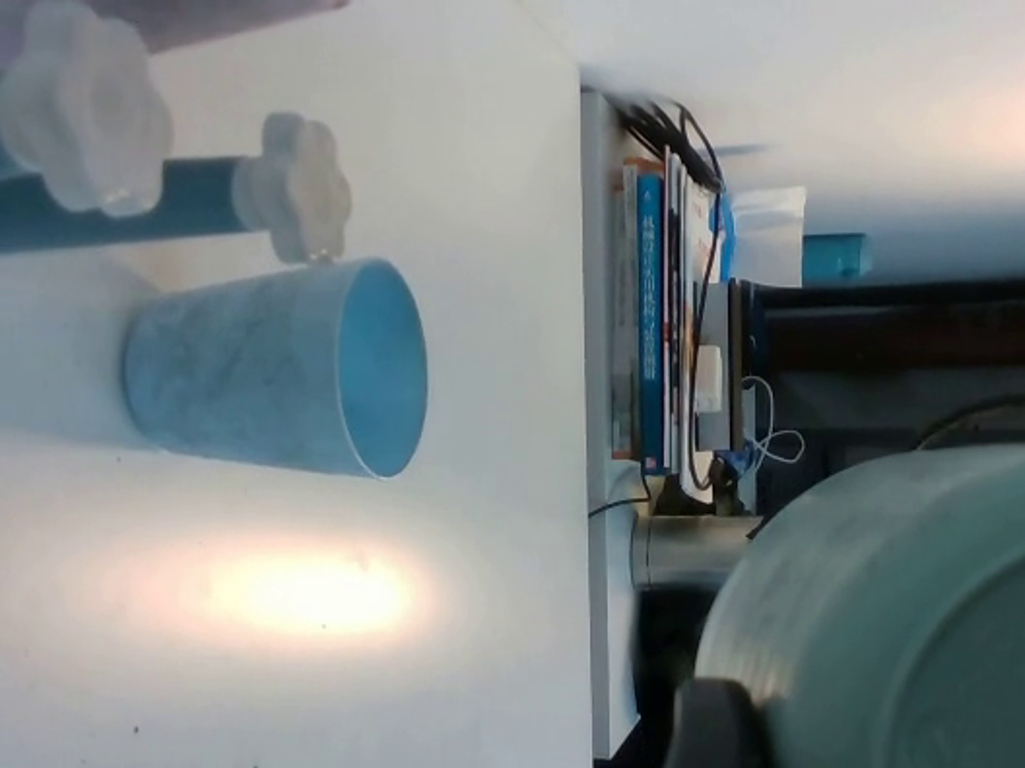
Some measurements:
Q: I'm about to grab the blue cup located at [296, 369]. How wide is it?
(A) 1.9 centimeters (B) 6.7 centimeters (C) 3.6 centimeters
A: (B) 6.7 centimeters
